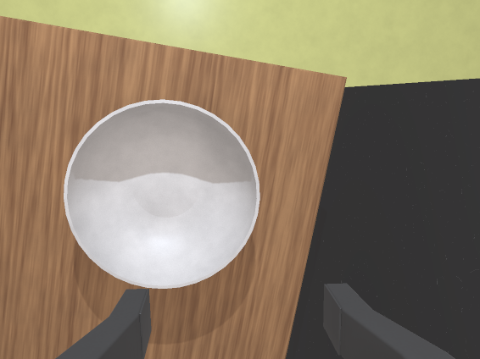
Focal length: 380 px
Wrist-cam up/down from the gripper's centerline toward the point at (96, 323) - down
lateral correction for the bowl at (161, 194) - left: 62mm
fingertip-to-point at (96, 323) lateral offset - left: 138mm
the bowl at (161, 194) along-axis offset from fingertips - 232mm
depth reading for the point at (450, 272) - 329mm
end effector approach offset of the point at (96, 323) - 235mm
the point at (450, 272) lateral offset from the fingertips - right: 198mm
